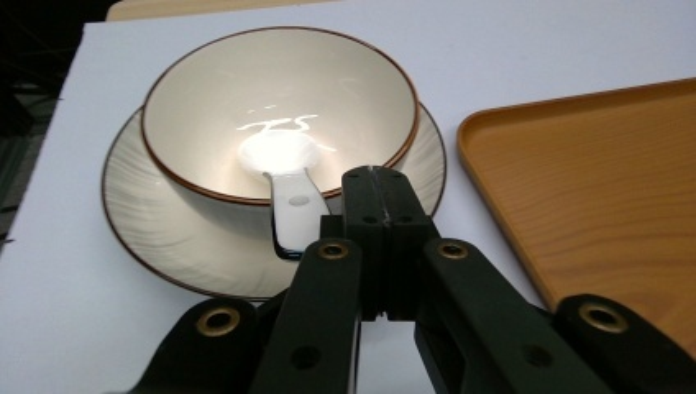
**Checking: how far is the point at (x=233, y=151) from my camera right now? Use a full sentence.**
Seen from the camera, the point at (x=233, y=151) lies at a depth of 18.2 cm.

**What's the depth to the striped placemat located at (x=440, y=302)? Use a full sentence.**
I don't see the striped placemat anywhere in the frame.

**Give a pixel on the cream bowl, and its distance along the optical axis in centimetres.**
(x=279, y=110), 19.5 cm

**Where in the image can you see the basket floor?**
I'd need a view that shows the basket floor, and this one doesn't.

